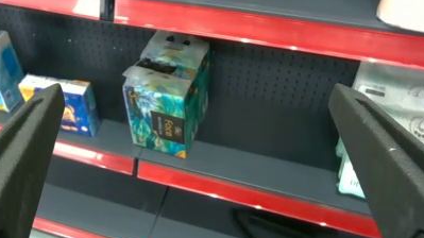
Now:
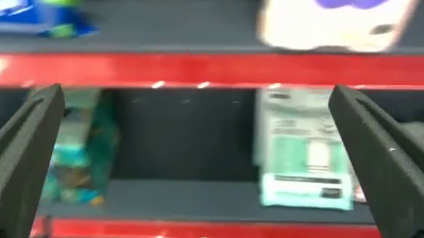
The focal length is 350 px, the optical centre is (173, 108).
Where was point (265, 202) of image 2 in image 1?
[341, 189]
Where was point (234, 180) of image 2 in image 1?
[306, 164]
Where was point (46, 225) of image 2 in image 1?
[135, 166]
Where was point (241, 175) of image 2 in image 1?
[320, 162]
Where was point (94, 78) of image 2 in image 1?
[217, 30]
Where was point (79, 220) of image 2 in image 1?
[164, 167]
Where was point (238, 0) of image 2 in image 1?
out of view
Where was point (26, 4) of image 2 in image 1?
out of view
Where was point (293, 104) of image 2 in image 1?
[388, 103]
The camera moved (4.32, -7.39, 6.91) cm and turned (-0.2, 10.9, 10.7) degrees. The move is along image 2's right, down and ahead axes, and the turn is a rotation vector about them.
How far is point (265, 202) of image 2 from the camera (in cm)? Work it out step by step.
In image 1: (341, 189)
Lens distortion: small
With the camera's turn undone = (341, 189) rotated by (0.2, -10.9, -10.7) degrees = (276, 158)
Parallax in y = 158 - 202 = -44 px
Pixels from centre = 158 - 108 = 50 px
Depth = (focal length * move down - pixels from centre * move ahead) / parallax = (350 * (-7.39) - 50 * 6.91) / (-44) = (-2586.5 - 345.5) / (-44) = -2932 / (-44) = 66.6 cm
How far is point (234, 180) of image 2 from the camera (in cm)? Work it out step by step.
In image 1: (306, 164)
Lens distortion: small
With the camera's turn undone = (306, 164) rotated by (0.2, -10.9, -10.7) degrees = (242, 142)
Parallax in y = 142 - 180 = -38 px
Pixels from centre = 142 - 108 = 34 px
Depth = (focal length * move down - pixels from centre * move ahead) / parallax = (350 * (-7.39) - 34 * 6.91) / (-38) = (-2586.5 - 234.94) / (-38) = -2821.44 / (-38) = 74.2 cm
